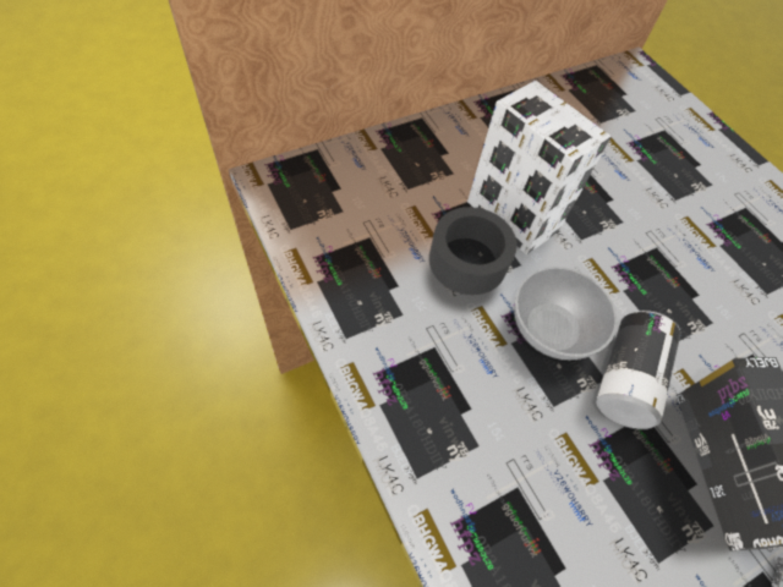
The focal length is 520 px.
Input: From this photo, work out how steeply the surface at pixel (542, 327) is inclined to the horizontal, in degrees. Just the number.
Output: 0
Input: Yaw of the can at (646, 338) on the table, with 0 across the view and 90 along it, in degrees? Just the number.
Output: 63
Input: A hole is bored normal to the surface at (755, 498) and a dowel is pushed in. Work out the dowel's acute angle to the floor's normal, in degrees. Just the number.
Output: 90
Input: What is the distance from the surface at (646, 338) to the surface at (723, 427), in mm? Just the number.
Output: 115
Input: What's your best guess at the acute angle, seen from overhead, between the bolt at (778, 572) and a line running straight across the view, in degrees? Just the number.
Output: 54
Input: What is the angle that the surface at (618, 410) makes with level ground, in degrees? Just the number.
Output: 90
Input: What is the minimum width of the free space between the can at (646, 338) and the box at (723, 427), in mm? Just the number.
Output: 25
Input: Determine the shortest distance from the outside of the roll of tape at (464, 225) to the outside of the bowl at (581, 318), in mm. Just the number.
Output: 26
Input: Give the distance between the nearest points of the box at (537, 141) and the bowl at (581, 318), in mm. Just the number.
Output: 52
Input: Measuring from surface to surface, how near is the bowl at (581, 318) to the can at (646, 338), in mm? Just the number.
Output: 9
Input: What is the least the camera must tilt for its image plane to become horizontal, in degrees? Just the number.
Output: 31
